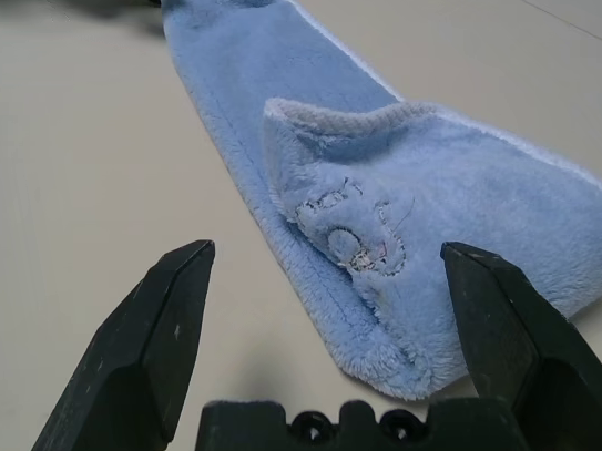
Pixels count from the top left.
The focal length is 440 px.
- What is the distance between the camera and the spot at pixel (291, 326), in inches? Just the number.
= 7.1
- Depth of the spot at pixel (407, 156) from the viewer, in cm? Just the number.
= 19.6
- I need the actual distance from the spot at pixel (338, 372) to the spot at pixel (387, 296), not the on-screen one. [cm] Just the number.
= 4.4
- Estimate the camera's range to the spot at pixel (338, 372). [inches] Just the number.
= 6.7
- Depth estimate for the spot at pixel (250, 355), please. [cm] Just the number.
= 17.1
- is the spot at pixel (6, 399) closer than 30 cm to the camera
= Yep.
